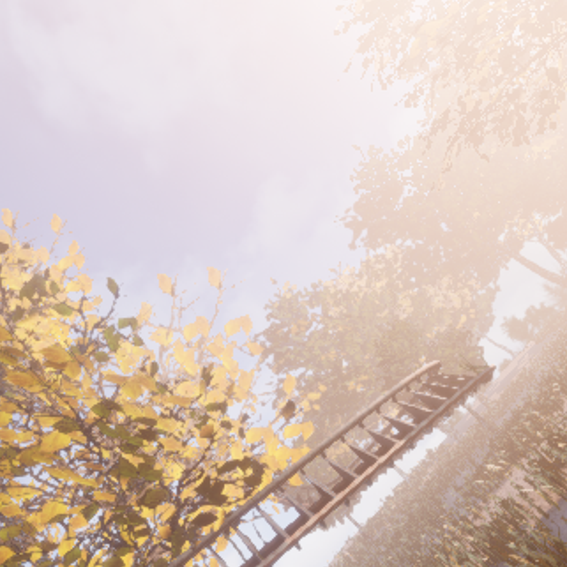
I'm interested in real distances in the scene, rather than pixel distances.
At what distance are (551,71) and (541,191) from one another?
36.0 m

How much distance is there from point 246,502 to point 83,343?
272 inches

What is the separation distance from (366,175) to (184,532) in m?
67.3

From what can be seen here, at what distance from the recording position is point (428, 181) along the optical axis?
6555cm

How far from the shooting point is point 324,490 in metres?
16.2

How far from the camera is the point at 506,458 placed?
96.5 ft

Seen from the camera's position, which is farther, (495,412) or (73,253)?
(495,412)

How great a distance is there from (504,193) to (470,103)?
35.9m

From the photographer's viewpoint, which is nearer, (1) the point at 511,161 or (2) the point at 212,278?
(2) the point at 212,278

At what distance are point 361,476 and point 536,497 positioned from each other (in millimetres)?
7337

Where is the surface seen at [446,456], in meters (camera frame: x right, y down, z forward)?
(16.42, 17.65, 54.35)

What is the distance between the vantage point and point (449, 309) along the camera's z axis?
197 feet

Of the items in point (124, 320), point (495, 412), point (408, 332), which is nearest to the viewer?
point (124, 320)

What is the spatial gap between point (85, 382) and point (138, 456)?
1968 mm

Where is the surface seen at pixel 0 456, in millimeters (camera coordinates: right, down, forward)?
(-5716, 3586, 11338)

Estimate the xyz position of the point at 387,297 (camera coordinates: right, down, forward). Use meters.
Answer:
(11.79, 2.02, 63.10)

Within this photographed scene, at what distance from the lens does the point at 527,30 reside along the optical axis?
2862 cm

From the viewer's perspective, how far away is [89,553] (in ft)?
40.9

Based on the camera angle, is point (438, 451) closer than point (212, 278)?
No

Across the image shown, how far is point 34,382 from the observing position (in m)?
10.4

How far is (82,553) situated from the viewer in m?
12.3

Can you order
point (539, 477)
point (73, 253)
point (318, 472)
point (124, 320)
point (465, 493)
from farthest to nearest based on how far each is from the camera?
point (318, 472), point (465, 493), point (73, 253), point (539, 477), point (124, 320)

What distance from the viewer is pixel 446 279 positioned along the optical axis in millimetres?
62572
